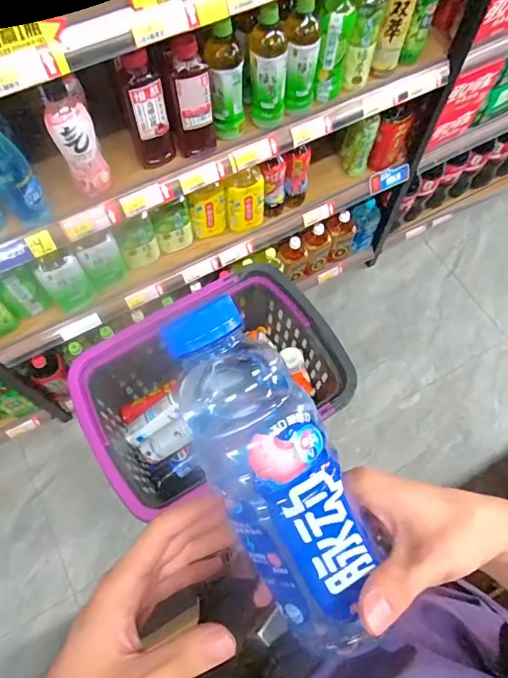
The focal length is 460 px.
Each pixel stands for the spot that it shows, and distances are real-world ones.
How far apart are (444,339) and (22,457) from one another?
1.45 meters

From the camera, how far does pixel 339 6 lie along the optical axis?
807 mm

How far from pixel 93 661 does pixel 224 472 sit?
0.421ft

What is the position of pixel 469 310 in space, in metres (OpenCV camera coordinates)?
(0.810, -0.109, 1.749)

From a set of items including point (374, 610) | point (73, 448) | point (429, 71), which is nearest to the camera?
point (374, 610)

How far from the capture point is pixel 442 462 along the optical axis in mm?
1529

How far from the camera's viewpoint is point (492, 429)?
5.121 feet

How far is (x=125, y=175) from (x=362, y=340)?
1.11m

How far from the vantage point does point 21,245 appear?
810mm

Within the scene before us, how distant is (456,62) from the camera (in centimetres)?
104.9

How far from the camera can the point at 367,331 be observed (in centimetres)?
172.8

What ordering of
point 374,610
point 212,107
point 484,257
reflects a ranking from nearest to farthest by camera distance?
1. point 374,610
2. point 212,107
3. point 484,257

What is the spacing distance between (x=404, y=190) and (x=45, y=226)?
1.08 m

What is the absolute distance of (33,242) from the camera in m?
0.82

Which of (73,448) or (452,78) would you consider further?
(73,448)

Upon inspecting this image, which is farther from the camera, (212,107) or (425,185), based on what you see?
(425,185)

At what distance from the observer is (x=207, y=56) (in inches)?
30.40

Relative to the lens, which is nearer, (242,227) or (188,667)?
(188,667)

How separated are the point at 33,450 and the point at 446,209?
1.67 metres

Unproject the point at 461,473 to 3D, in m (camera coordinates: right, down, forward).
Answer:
(0.693, 0.448, 1.546)

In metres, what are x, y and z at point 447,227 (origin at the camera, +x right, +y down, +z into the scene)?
(0.759, -0.438, 1.819)

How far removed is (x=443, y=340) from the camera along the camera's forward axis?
1631 mm

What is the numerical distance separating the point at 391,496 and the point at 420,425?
135.2 centimetres
